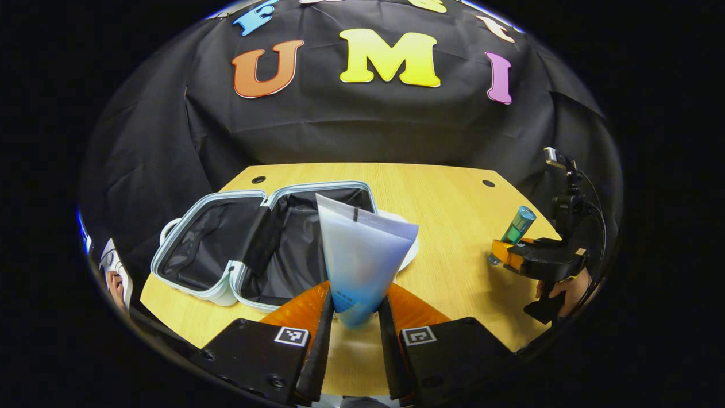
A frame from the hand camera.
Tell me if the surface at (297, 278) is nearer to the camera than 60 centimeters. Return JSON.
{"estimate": true}

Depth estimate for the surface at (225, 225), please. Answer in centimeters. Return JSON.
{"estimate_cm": 31.8}

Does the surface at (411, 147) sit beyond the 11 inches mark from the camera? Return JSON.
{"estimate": true}

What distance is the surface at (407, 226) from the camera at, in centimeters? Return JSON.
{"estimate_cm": 7.3}

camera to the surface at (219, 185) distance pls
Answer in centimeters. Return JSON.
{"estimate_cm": 69.5}

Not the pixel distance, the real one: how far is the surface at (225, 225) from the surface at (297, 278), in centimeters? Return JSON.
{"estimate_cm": 22.2}

